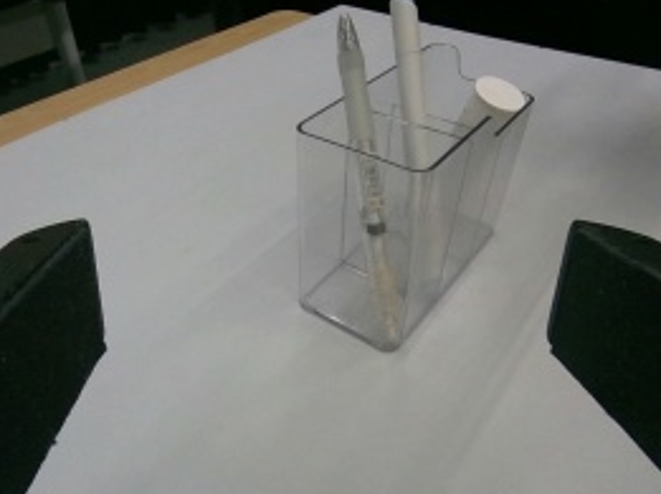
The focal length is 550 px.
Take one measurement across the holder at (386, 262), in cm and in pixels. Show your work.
Real size ≈ 15.4 cm
Opposite edges: (311, 312), (462, 75)
Size in pixels = √((462 - 311)² + (312 - 75)²) = 281 px
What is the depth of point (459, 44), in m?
0.581
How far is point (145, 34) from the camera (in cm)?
253.5
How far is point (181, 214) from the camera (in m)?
0.362
